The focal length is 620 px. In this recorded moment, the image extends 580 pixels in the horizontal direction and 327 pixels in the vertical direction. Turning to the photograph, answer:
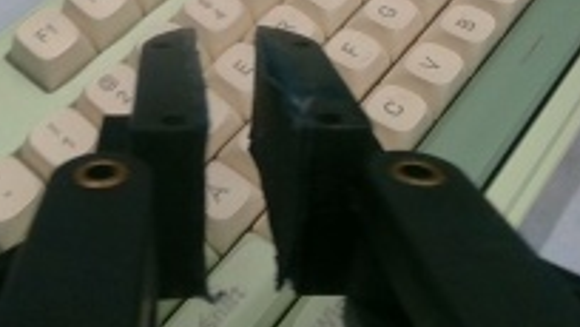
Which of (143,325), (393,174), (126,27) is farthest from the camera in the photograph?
(126,27)

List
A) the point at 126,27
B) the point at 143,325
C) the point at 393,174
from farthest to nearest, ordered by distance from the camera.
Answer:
1. the point at 126,27
2. the point at 393,174
3. the point at 143,325

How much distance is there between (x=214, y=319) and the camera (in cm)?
13.0

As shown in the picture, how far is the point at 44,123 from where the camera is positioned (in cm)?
14.5

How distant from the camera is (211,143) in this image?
0.154 m

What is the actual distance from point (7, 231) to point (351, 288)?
0.278 feet

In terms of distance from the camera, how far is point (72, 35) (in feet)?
0.520

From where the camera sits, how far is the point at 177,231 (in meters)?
0.086

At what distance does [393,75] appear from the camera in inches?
6.74

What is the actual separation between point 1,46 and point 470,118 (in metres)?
0.129

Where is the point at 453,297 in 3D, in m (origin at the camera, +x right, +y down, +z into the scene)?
(0.015, 0.012, 0.062)

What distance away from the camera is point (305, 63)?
100 mm

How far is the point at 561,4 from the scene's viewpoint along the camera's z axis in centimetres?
18.8

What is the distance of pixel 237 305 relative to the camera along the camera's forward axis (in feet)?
0.434

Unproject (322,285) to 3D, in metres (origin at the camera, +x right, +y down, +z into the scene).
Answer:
(0.004, 0.018, 0.092)

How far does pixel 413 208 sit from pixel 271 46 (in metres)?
0.043

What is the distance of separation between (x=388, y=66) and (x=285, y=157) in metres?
0.093

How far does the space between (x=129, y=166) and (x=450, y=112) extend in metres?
0.110

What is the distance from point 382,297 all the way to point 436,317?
1.8 centimetres

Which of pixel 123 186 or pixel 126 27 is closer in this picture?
pixel 123 186

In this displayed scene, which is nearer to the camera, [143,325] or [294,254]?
[143,325]

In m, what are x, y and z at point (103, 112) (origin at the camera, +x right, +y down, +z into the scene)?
(-0.047, -0.013, 0.150)

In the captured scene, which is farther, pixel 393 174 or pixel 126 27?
pixel 126 27
